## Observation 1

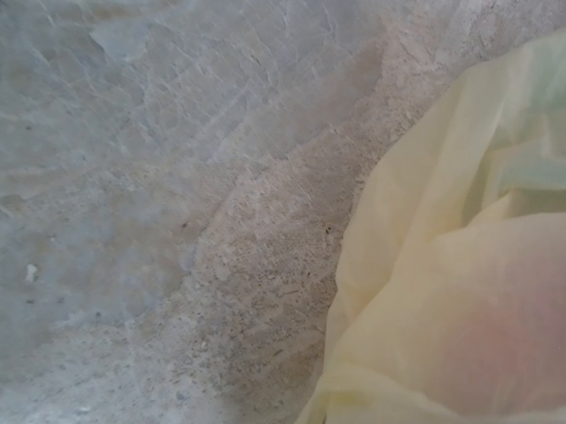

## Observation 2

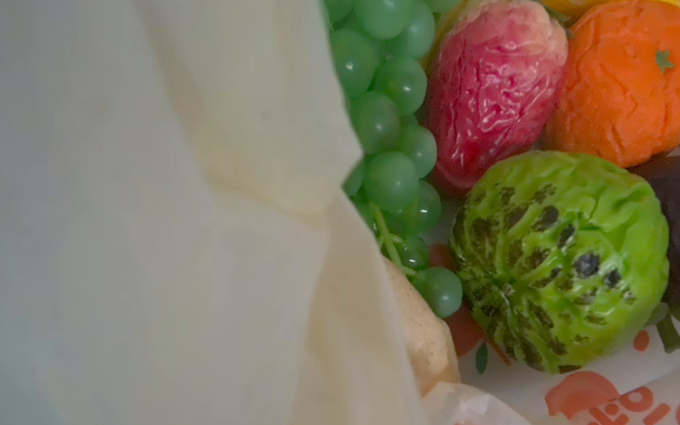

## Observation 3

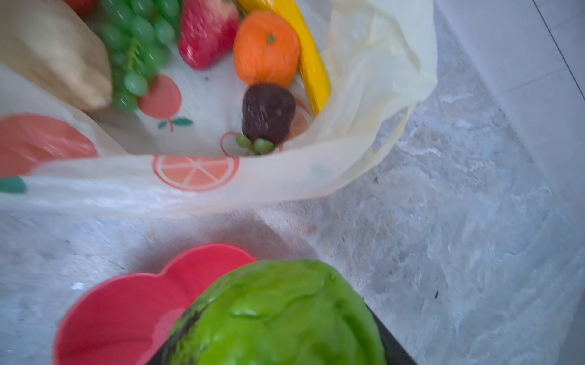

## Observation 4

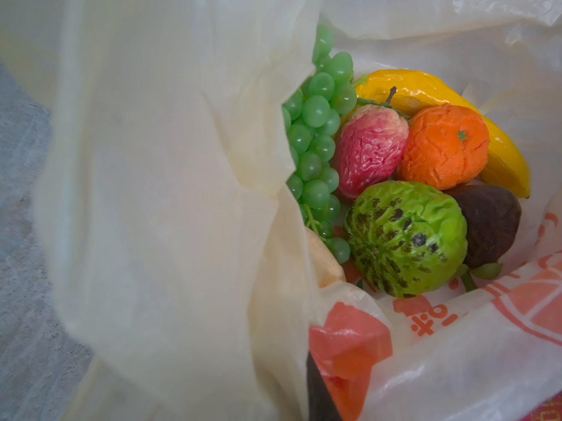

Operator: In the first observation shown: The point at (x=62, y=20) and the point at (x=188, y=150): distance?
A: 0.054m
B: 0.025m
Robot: A
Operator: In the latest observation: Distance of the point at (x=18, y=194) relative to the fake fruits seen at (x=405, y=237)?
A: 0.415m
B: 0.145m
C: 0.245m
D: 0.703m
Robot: C
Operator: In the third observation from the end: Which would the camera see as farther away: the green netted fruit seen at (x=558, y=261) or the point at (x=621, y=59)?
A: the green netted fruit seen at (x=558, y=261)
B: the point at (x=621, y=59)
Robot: B
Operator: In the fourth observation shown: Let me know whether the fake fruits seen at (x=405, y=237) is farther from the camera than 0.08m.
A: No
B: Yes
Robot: B
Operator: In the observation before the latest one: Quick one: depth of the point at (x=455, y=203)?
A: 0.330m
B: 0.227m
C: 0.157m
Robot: A
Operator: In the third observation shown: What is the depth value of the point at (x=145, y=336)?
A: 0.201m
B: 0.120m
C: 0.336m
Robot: A
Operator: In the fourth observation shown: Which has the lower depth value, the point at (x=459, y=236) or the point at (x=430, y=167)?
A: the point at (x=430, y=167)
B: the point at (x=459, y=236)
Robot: B
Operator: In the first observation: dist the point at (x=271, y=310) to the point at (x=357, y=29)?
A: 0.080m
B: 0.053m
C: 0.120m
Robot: C
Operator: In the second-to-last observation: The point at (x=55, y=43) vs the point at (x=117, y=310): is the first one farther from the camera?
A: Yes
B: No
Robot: B
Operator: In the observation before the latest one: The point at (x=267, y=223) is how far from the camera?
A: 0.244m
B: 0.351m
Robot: A
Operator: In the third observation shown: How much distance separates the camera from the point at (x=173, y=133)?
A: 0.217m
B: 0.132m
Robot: A
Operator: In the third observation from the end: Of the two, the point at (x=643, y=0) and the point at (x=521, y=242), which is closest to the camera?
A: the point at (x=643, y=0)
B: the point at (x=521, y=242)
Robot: B
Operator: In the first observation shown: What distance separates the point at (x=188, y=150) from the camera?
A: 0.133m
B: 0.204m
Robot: A
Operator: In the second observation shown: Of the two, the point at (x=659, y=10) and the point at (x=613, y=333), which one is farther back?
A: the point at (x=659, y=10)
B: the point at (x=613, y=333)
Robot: A
